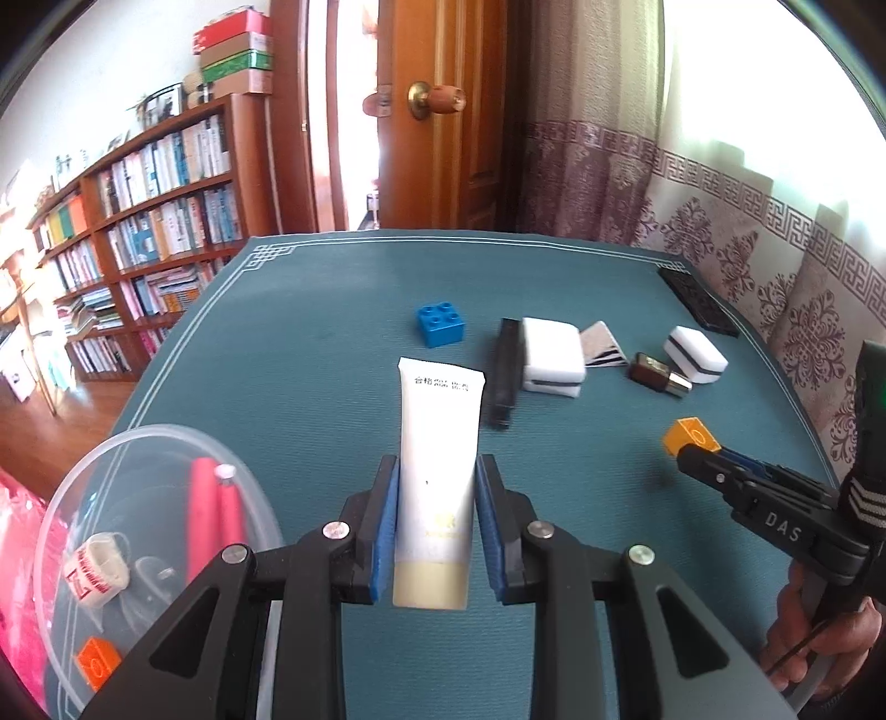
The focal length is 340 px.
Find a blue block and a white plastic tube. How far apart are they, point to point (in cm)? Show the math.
Blue block: at (441, 326), depth ≈ 27.1 cm
White plastic tube: at (441, 396), depth ≈ 12.7 cm
Difference in the image plane ≈ 4.8 cm
Depth difference = 27.1 − 12.7 = 14.4 cm
Straight-line distance = √(difference in the image plane² + depth difference²) = √(4.8² + 14.4²) = 15.2 cm
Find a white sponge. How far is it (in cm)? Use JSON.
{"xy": [702, 363], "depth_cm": 22.6}
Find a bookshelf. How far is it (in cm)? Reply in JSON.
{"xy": [244, 141], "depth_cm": 70.7}
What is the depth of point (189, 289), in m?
1.028
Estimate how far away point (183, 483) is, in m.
0.171
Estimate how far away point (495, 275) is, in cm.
38.3
